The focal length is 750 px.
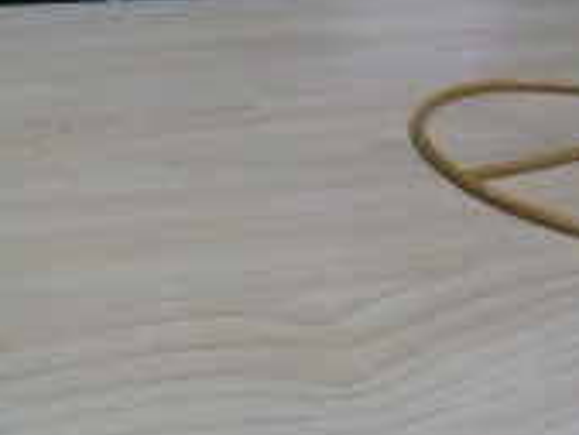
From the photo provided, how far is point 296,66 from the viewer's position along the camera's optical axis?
16.51 inches

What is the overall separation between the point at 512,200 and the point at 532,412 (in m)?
0.111

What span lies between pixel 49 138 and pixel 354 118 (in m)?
0.143

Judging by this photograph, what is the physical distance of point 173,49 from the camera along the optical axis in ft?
1.415

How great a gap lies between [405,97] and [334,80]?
0.041 m

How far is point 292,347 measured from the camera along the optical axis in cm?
21.5

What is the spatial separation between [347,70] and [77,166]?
0.598ft

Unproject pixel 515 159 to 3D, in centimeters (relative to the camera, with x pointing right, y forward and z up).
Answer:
(9.7, 33.7, 2.5)

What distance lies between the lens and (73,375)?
7.71 inches

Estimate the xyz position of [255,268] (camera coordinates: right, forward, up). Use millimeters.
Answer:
(-12, 247, -17)

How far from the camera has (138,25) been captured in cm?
46.6

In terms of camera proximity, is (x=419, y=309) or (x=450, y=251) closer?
(x=419, y=309)

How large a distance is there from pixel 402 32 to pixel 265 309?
1.014 feet

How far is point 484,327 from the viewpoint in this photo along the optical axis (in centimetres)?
23.2

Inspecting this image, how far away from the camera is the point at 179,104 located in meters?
0.359

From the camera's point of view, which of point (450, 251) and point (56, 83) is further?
point (56, 83)

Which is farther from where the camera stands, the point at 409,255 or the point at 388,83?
the point at 388,83

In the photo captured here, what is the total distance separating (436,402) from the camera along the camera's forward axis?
20.2cm

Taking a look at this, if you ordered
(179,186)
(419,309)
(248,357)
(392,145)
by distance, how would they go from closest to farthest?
1. (248,357)
2. (419,309)
3. (179,186)
4. (392,145)

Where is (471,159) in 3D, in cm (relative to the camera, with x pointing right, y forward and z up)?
(7.7, 33.3, 2.5)

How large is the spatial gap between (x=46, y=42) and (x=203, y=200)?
0.665 feet

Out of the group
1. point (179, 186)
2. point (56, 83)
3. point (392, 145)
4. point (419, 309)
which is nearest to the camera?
point (419, 309)

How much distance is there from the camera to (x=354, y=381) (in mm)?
205
